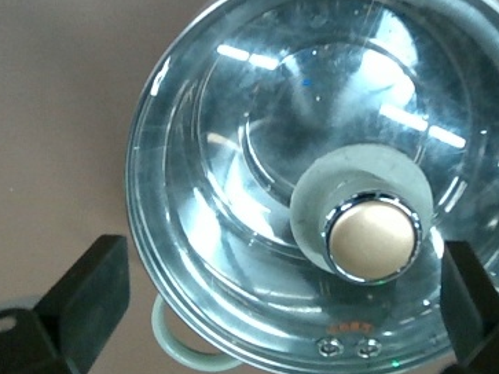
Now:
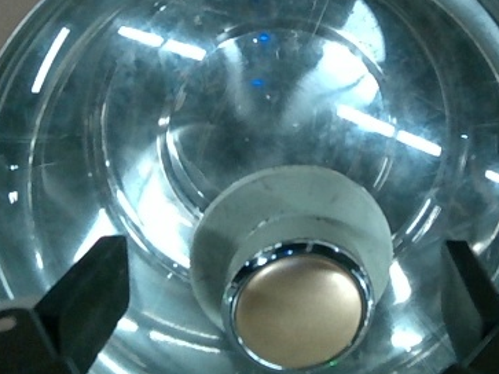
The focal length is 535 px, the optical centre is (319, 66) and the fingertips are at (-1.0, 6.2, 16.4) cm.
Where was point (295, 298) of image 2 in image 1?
[369, 231]
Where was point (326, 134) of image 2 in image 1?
[373, 125]
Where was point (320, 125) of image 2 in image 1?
[369, 118]
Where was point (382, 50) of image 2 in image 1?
[418, 61]
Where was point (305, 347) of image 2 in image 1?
[377, 263]
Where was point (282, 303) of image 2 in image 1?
[360, 233]
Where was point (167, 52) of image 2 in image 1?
[247, 65]
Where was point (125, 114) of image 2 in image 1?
[216, 115]
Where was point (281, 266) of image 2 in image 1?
[358, 209]
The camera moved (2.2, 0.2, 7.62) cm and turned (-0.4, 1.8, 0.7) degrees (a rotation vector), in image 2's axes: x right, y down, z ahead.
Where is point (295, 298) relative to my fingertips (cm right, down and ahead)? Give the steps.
In image 1: (369, 231)
Lens distortion: small
Without the rotation = (369, 231) rotated by (0.4, -1.8, -0.7) degrees = (354, 226)
Shift in y = 226 - 298 = -72 px
Pixels from centre = 226 - 66 = 160 px
Depth = (focal length · move down - pixels from centre · move ahead) / shift = (535 · 0.2 - 160 · 7.62) / (-72) = (107 - 1219.2) / (-72) = -1112.2 / (-72) = 15.4 cm
Right of the camera = (x - centre x) · depth / focal length = (295 - 319) · 15.4 / 535 = -0.7 cm
Down from the camera = (y - centre y) · depth / focal length = (298 - 66) · 15.4 / 535 = 6.7 cm
Offset = (right, down, depth) - fingertips = (-0.7, 6.7, 15.4) - (-1.0, 6.2, 16.4) = (0.3, 0.5, -1.0) cm
Between the fingers? yes
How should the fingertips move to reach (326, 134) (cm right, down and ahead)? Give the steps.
In image 1: (373, 125)
Lens distortion: small
Without the rotation = (373, 125) rotated by (0.4, -1.8, -0.7) degrees = (357, 121)
Shift in x = 357 - 326 = 31 px
Pixels from centre = 357 - 319 = 38 px
Depth = (focal length · move right - pixels from centre · move ahead) / shift = (535 · 2.2 - 38 · 7.62) / 31 = (1177 - 289.56) / 31 = 887.44 / 31 = 28.6 cm
Right of the camera = (x - centre x) · depth / focal length = (326 - 319) · 28.6 / 535 = 0.4 cm
Down from the camera = (y - centre y) · depth / focal length = (134 - 66) · 28.6 / 535 = 3.6 cm
Offset = (right, down, depth) - fingertips = (0.4, 3.6, 28.6) - (-1.0, 6.2, 16.4) = (1.4, -2.6, 12.2) cm
Between the fingers? no
